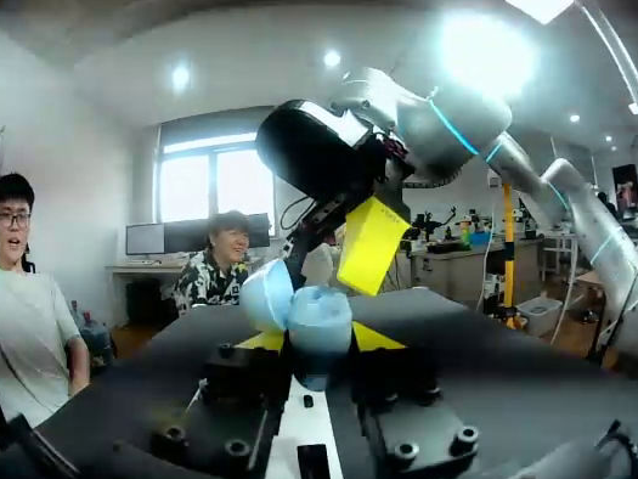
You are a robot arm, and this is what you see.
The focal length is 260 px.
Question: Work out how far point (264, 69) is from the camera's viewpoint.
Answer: About 206.5 centimeters.

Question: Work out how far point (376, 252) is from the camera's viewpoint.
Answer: About 10.9 centimeters.

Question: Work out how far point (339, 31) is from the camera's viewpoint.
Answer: About 164.4 centimeters.

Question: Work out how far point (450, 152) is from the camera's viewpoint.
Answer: About 27.4 centimeters.

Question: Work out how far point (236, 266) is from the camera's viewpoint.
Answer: About 120.6 centimeters.

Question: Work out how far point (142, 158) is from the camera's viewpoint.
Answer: About 256.1 centimeters.

